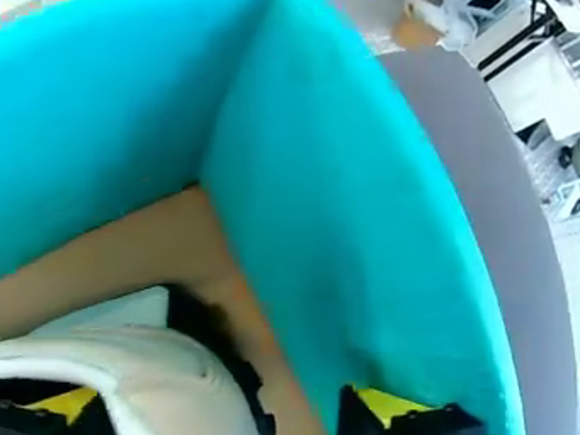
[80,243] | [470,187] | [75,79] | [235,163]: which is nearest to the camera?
[75,79]

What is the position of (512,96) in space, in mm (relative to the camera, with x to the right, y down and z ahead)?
(1209, -668, 1569)

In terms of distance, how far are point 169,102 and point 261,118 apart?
0.026 meters

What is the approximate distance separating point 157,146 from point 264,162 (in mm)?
38

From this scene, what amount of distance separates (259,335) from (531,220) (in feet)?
1.000

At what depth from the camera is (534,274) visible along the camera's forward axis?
0.296 metres

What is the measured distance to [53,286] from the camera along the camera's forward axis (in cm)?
14.6

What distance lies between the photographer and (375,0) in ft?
4.913

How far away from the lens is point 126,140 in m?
0.099

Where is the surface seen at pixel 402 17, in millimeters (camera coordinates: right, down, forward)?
(524, -883, 1356)

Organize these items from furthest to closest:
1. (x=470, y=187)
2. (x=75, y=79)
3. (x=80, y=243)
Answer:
(x=470, y=187), (x=80, y=243), (x=75, y=79)

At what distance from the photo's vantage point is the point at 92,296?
0.499 feet

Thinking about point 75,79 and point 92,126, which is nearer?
point 75,79

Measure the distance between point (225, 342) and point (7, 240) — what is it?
115 mm

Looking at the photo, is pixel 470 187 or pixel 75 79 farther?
pixel 470 187

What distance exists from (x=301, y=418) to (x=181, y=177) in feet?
0.470

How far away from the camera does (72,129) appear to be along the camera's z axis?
76 millimetres

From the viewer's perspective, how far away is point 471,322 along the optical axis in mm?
62

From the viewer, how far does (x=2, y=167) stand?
0.223 ft

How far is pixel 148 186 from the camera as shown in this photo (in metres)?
0.147

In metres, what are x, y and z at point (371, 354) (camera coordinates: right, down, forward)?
(0.026, 0.040, 0.100)

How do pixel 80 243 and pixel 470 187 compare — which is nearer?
pixel 80 243

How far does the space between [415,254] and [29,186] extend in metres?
0.104
